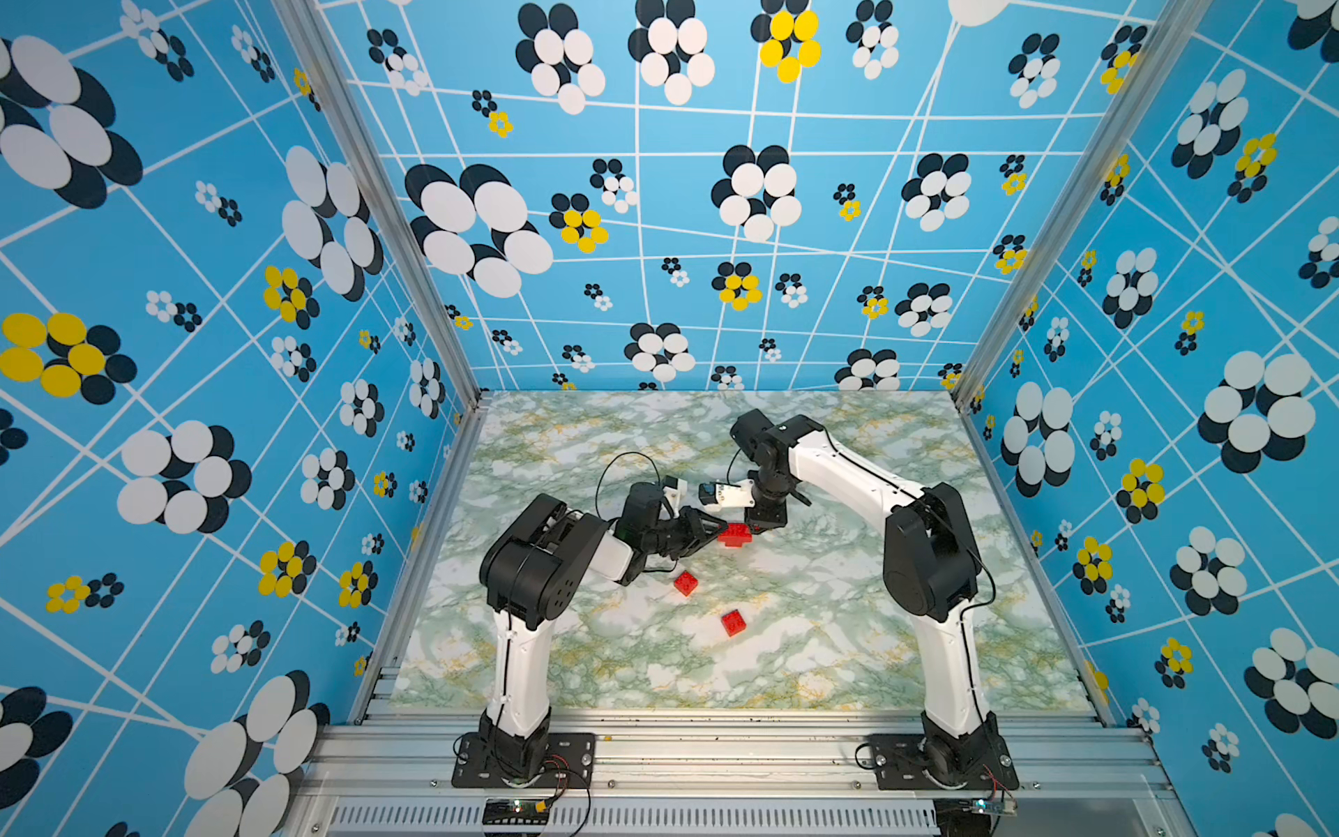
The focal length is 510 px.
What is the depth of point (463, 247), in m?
0.975
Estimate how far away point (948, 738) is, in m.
0.646
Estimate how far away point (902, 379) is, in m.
1.237
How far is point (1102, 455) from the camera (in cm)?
85.4
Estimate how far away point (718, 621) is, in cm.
88.6
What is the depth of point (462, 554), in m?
0.974
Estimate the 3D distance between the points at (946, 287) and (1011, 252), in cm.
12.2
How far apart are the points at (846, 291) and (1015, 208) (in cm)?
31.2
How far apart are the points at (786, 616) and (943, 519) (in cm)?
42.1
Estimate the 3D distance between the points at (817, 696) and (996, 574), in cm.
42.1
